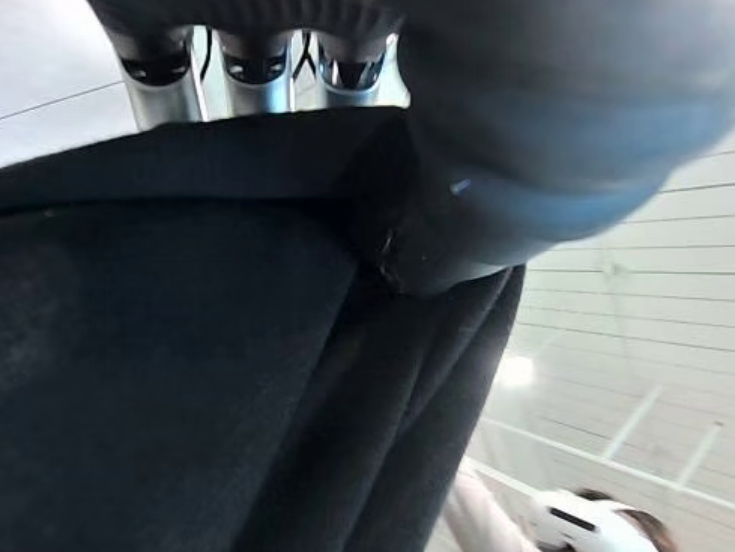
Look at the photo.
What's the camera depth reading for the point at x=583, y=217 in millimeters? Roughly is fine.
85 mm
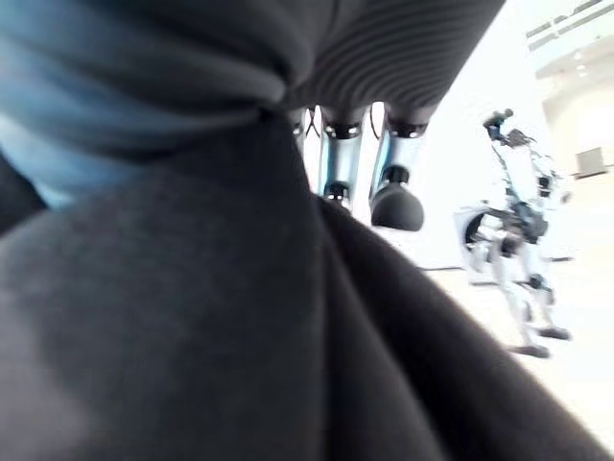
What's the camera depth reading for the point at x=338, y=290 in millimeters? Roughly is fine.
81 mm
